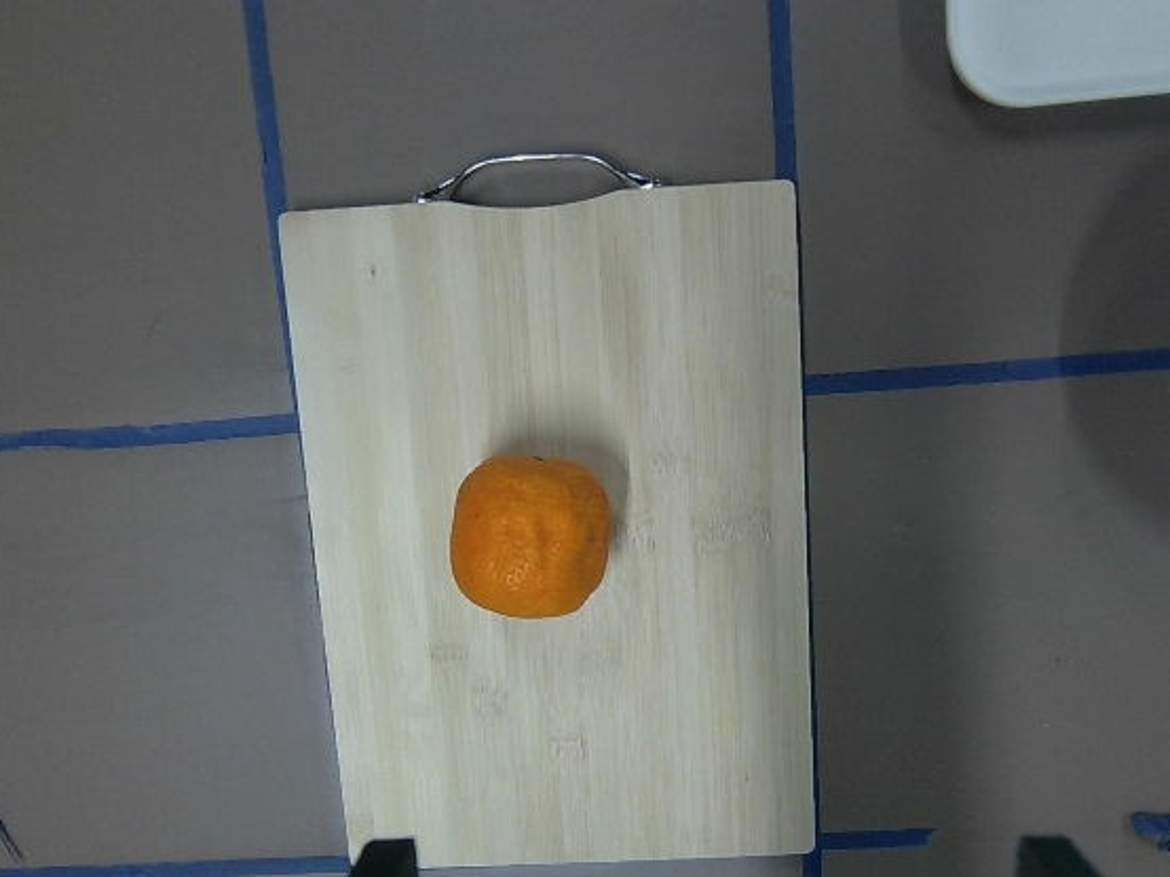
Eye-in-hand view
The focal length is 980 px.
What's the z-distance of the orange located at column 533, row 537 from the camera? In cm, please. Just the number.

41.1

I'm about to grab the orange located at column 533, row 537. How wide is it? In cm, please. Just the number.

7.0

